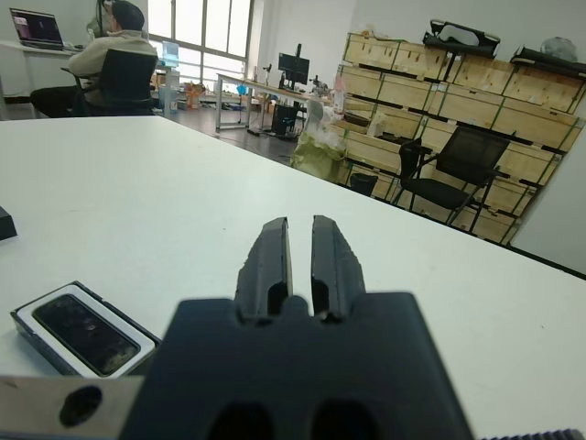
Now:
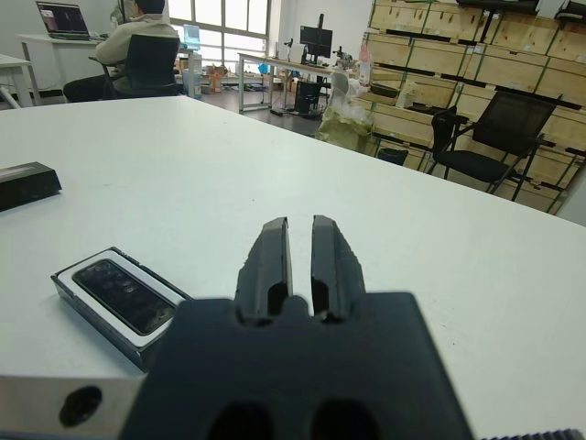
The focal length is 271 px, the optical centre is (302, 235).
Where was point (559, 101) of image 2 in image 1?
[513, 137]
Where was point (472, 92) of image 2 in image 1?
[435, 125]
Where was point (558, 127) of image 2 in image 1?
[512, 161]
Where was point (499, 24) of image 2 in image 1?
[460, 65]
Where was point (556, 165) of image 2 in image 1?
[511, 194]
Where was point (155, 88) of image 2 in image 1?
[129, 102]
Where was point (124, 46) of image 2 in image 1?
[99, 59]
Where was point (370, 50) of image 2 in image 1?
[344, 82]
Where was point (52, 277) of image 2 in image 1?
[12, 313]
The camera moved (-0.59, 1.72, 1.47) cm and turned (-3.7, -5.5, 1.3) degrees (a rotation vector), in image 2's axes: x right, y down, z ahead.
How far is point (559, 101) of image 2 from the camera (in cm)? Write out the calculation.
Same point in image 1: (513, 137)
Lens distortion: too large to triangulate
Depth ≈ 201.7 cm
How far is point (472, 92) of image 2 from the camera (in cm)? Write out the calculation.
Same point in image 1: (435, 125)
Lens distortion: small
Without the rotation = (435, 125) rotated by (3.7, 5.5, -1.3) degrees = (471, 94)
Parallax in y = 94 - 92 = 2 px, too small to triangulate
Depth ≈ 233.2 cm
